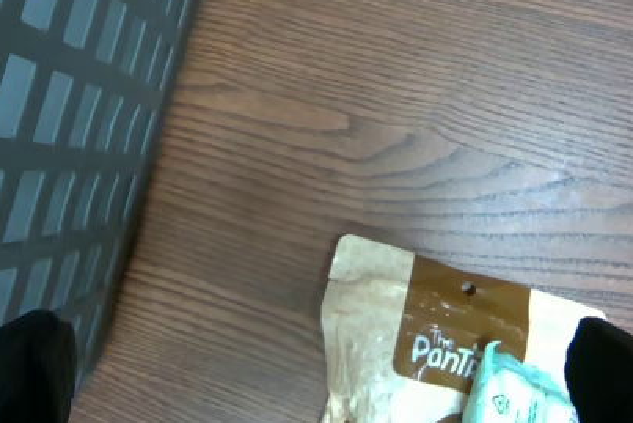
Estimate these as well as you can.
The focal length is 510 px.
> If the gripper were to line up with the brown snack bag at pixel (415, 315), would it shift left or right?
right
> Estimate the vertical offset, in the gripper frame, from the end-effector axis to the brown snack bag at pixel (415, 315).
down: 12.3 cm
